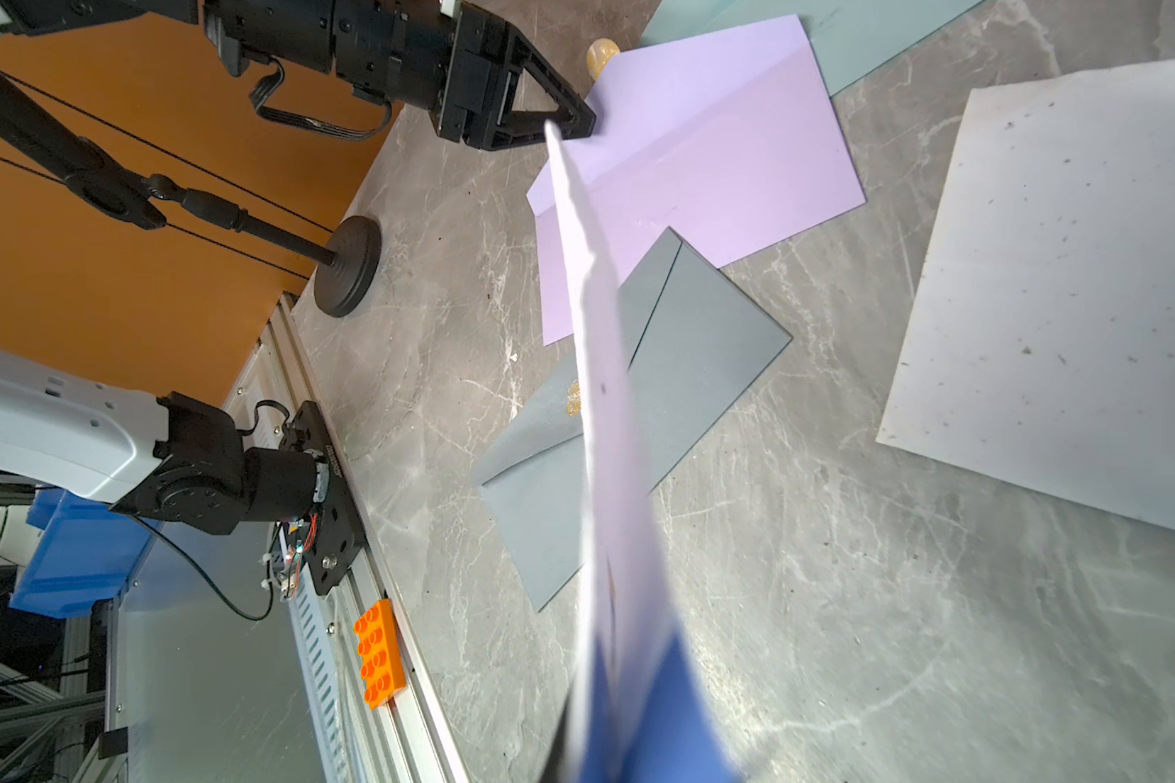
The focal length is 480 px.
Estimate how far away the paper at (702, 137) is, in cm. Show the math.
Real size ~ 14.6 cm
Opposite edges: (668, 44), (746, 255)
Size in the image = sqrt((746 - 668)**2 + (255 - 44)**2) = 225 px
Depth = focal length * real size / size in the image = 480 * 14.6 / 225 = 31.1 cm
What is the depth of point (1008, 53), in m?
0.23
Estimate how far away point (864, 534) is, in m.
0.21
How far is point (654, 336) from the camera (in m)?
0.30
